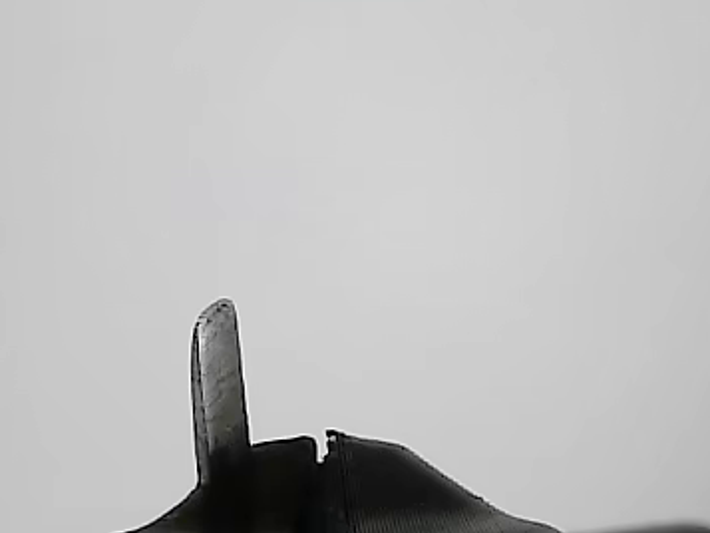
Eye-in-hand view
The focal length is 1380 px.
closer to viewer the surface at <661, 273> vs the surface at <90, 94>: the surface at <90, 94>
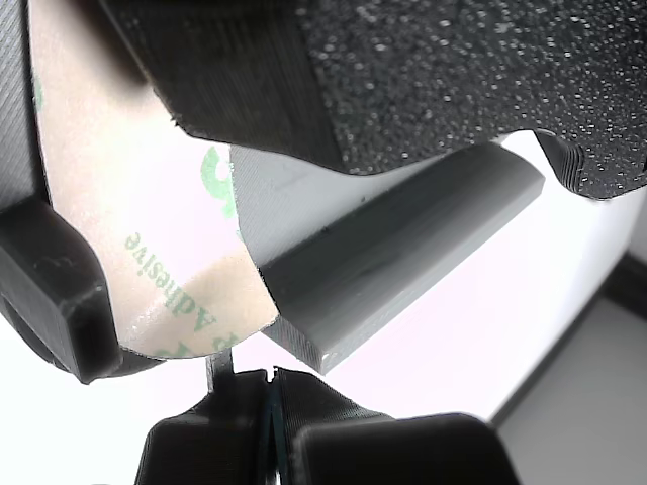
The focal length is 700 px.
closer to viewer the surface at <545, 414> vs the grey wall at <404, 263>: the grey wall at <404, 263>
